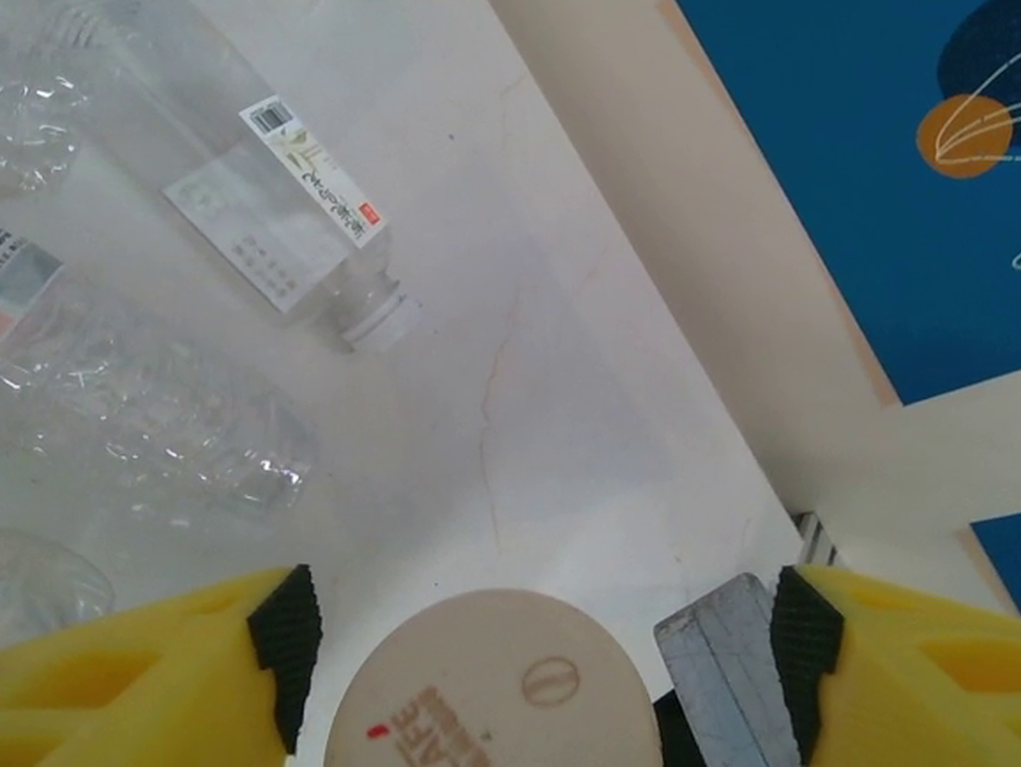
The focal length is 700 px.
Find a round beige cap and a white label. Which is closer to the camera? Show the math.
Round beige cap: pixel (497, 697), depth ≈ 9.4 cm
White label: pixel (267, 184), depth ≈ 32.5 cm
Comparison: 9.4 < 32.5
Closer to the camera: round beige cap
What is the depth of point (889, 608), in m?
0.076
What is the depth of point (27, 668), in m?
0.065
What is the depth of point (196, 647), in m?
0.069
